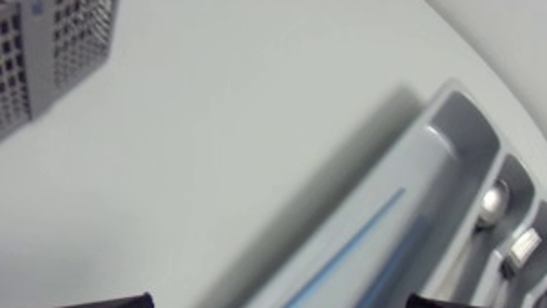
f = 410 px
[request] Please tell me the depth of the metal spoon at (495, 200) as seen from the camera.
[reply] 38cm
